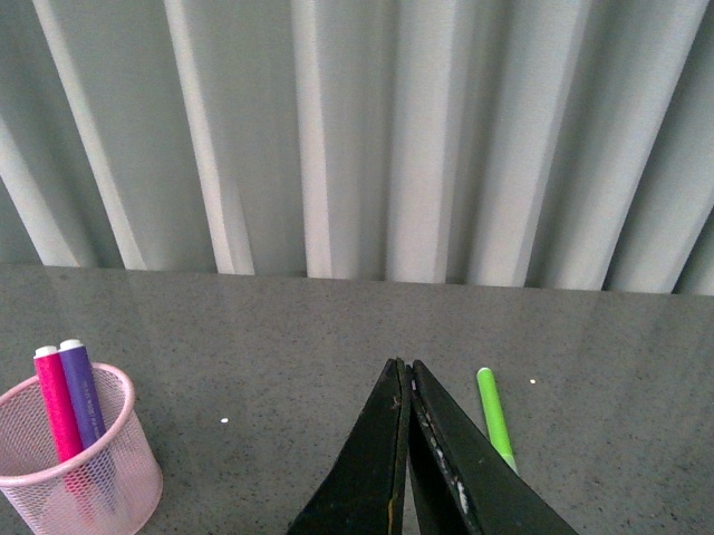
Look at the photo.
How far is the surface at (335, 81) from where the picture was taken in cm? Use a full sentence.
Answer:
Looking through the camera, the surface at (335, 81) is about 45.9 centimetres away.
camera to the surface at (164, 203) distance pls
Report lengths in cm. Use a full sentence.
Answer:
Along the camera's viewing axis, the surface at (164, 203) is 58.1 centimetres out.
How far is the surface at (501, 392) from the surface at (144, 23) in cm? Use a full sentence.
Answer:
A straight line from the surface at (501, 392) to the surface at (144, 23) would be 53.1 centimetres long.
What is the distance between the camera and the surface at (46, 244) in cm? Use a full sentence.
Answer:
Looking through the camera, the surface at (46, 244) is about 59.7 centimetres away.
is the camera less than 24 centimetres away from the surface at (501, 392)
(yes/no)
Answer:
No
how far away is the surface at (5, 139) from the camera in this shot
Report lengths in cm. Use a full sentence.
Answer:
The camera sees the surface at (5, 139) at a depth of 49.5 centimetres.
